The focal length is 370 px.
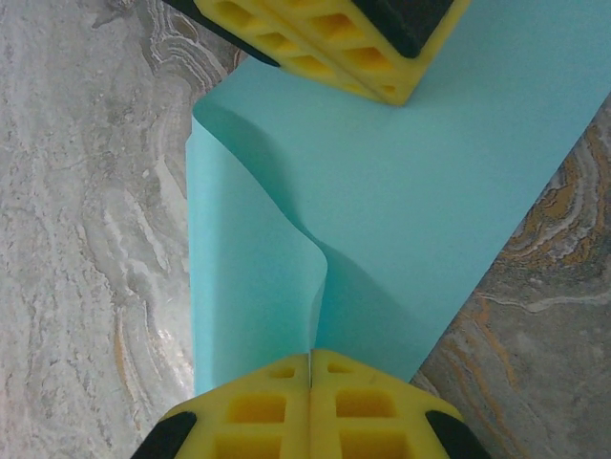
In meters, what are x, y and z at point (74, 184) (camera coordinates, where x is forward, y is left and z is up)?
(0.134, 0.084, 0.017)

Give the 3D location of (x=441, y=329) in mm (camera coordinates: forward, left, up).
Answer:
(94, -34, -25)

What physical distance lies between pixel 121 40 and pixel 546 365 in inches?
6.92

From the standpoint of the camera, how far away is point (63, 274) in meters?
0.126

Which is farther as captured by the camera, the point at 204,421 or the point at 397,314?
the point at 397,314

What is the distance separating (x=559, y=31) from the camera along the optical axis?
0.321ft

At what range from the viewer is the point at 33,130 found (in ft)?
0.474

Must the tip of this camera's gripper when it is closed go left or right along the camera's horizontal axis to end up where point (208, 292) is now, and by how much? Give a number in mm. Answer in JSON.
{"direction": "left", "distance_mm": 30}

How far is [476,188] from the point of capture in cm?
9.6

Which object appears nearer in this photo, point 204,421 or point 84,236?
point 204,421

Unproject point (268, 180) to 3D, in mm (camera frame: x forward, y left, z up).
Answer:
(111, 11, 15)

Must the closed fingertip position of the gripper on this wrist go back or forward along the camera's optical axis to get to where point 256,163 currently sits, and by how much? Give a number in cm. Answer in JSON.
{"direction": "forward", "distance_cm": 2.0}

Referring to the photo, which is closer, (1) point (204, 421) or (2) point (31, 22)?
(1) point (204, 421)

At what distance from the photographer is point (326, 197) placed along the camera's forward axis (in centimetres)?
10.6

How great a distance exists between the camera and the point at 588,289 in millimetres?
88

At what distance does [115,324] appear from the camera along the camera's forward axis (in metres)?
0.117

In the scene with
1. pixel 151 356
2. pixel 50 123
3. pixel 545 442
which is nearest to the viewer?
pixel 545 442

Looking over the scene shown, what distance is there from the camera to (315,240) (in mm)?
104

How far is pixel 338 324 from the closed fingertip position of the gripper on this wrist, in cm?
1.4

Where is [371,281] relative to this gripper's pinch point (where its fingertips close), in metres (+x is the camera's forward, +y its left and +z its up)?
(0.005, -0.016, 0.022)

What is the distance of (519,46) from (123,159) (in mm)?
128

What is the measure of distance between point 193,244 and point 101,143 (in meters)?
0.057

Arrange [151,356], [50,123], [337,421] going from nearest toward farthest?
[337,421]
[151,356]
[50,123]

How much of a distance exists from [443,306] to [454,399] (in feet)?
0.073

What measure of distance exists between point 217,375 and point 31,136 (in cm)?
12.0

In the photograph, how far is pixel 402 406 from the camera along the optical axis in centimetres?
6.5
